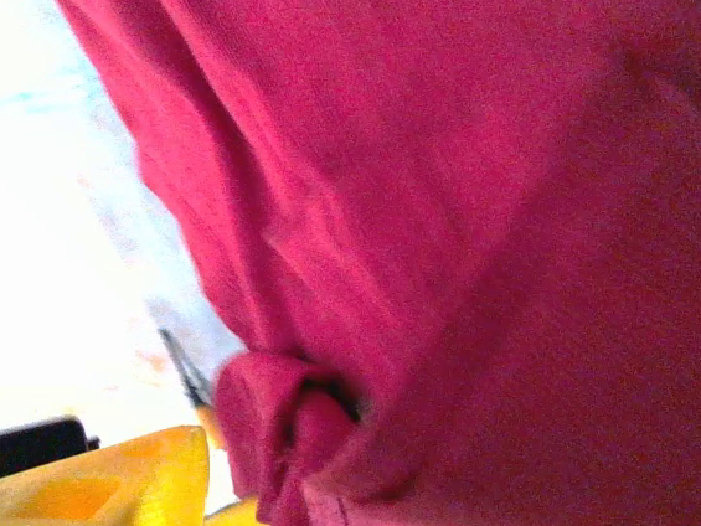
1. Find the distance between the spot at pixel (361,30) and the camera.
0.087 meters
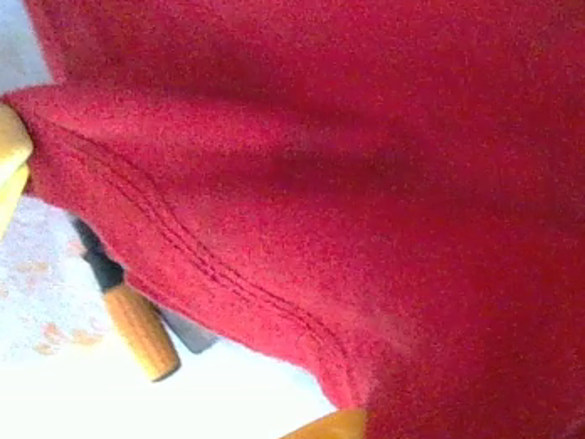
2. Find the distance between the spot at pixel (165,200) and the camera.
0.149 meters
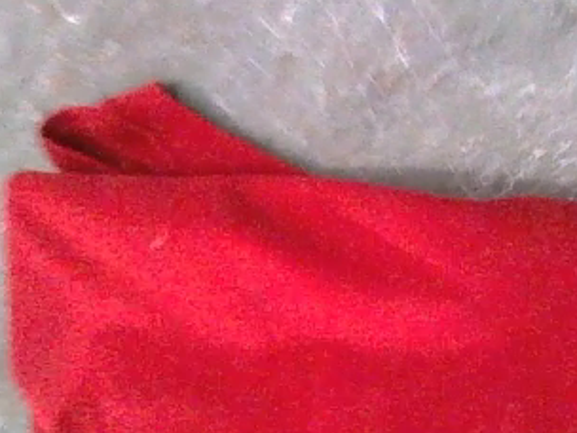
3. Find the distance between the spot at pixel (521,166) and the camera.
0.192 meters
